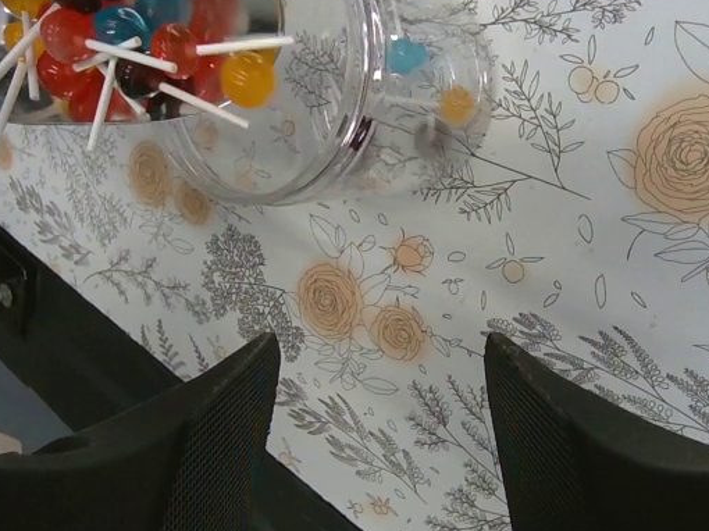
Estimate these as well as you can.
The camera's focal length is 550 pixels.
Prompt: I'd like the distance from the camera to the spot at pixel (63, 428).
Response: about 45.5 centimeters

Prompt: In terms of distance from the camera, by what margin does the spot at pixel (537, 107) exceed the spot at pixel (267, 399)?
Response: about 7.1 centimeters

Prompt: How much farther away does the spot at pixel (70, 403) sit than the spot at pixel (623, 478)?
Response: about 38.3 centimeters

Prompt: Please compute the straight-line distance between the spot at pixel (70, 403) and the spot at pixel (267, 399).
Response: about 37.8 centimeters

Prompt: What's the camera depth reading for the spot at pixel (556, 32)?
Response: about 19.7 centimeters

Prompt: What's the 3D distance the spot at pixel (419, 441) to the spot at pixel (556, 32)?
Response: about 18.8 centimeters

Prompt: depth from camera for the spot at pixel (419, 441)
Response: about 26.2 centimeters

Prompt: How much is the distance from the spot at pixel (63, 428) to the spot at pixel (537, 107)?
Response: about 44.2 centimeters

